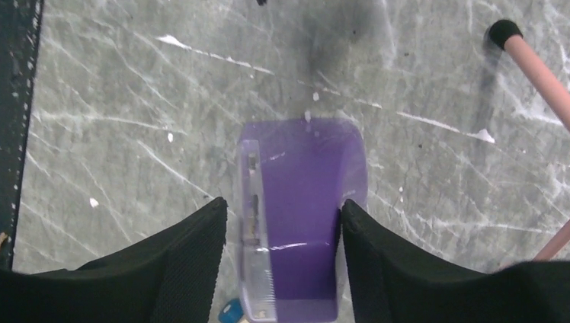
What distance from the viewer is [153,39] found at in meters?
0.30

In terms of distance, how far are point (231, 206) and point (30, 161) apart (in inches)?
7.93

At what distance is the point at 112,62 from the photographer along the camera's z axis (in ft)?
1.00

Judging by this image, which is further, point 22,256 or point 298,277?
point 22,256

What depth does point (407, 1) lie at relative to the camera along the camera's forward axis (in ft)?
0.93

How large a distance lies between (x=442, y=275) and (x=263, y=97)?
0.26 metres

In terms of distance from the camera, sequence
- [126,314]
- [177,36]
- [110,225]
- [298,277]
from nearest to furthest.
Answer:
[126,314]
[298,277]
[177,36]
[110,225]

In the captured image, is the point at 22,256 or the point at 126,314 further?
the point at 22,256

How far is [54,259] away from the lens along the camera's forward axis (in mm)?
351

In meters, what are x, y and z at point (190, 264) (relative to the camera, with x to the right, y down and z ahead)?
(-0.029, 0.031, 0.101)

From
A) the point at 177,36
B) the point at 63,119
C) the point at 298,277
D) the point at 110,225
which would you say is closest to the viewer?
the point at 298,277

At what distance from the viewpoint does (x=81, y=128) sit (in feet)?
1.05

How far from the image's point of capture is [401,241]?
95 mm

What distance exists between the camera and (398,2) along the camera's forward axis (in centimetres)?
28.4

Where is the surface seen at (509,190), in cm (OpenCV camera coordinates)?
(21.9, 2.8, 31.3)

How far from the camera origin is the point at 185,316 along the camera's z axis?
0.321 feet

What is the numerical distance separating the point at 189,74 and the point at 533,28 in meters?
0.31

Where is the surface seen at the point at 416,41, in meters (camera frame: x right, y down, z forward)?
(0.117, -0.106, 0.289)

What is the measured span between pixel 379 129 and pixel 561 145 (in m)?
0.17

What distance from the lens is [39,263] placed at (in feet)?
1.16

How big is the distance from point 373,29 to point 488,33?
10.1 cm

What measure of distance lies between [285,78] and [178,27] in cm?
10.5

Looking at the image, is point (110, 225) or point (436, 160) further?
point (110, 225)
